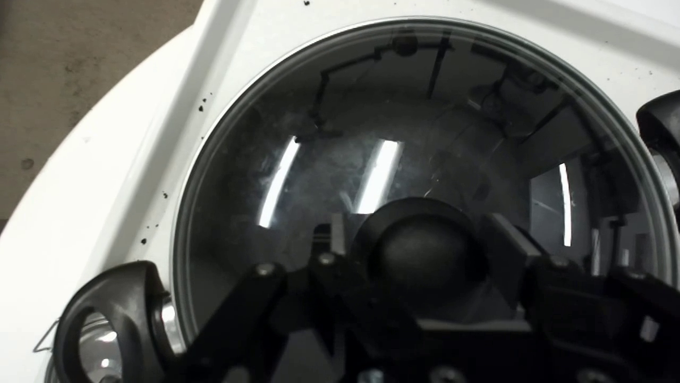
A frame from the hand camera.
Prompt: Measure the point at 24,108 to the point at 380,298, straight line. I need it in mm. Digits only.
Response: 1389

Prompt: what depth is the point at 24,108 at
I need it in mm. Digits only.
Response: 1111

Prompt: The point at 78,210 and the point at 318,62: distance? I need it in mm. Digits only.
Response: 258

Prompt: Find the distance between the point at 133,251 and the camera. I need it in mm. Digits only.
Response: 325

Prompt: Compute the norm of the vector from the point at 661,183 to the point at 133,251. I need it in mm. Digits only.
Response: 357

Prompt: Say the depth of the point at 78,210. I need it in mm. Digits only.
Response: 335

